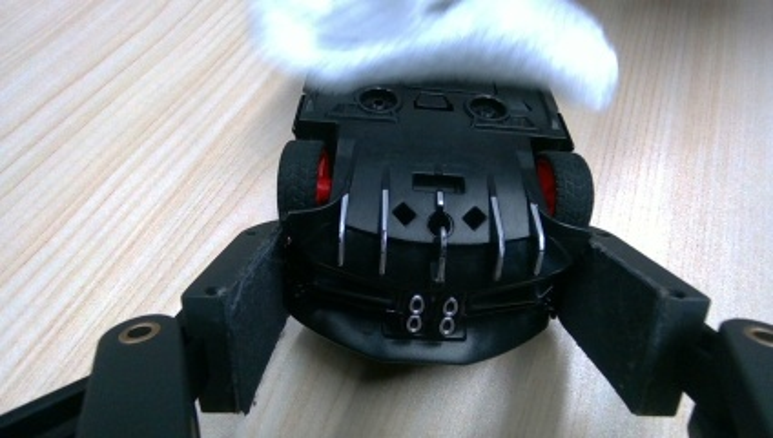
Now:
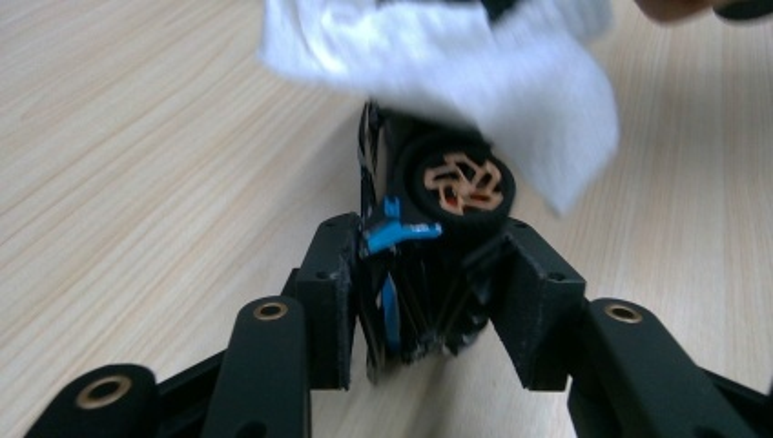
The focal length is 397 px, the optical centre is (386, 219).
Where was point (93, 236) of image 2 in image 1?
[55, 200]
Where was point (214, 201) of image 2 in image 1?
[186, 152]
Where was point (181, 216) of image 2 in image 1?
[151, 171]
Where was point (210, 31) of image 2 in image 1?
out of view
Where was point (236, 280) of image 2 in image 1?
[216, 238]
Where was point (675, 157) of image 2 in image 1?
[719, 65]
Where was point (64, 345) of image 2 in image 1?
[31, 321]
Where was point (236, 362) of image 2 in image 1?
on the gripper
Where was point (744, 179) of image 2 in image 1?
out of view
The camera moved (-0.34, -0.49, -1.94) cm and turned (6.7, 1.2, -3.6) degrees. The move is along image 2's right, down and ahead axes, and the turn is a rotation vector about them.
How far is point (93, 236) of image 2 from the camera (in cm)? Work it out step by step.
Match in image 1: (55, 200)
Lens distortion: small
With the camera's turn undone = (55, 200) rotated by (-6.7, -1.2, 3.6) degrees = (42, 225)
Disparity in x = 42 - 93 = -51 px
Pixels from centre = 42 - 386 = -344 px
Depth = (focal length · move right - pixels from centre · move ahead) / disparity = (397 · (-0.34) - (-344) · (-1.94)) / (-51) = (-134.98 - 667.36) / (-51) = -802.34 / (-51) = 15.7 cm
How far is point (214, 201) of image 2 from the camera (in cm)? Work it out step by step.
Match in image 1: (186, 152)
Lens distortion: small
With the camera's turn undone = (186, 152) rotated by (-6.7, -1.2, 3.6) degrees = (182, 186)
Disparity in x = 182 - 214 = -32 px
Pixels from centre = 182 - 386 = -204 px
Depth = (focal length · move right - pixels from centre · move ahead) / disparity = (397 · (-0.34) - (-204) · (-1.94)) / (-32) = (-134.98 - 395.76) / (-32) = -530.74 / (-32) = 16.6 cm
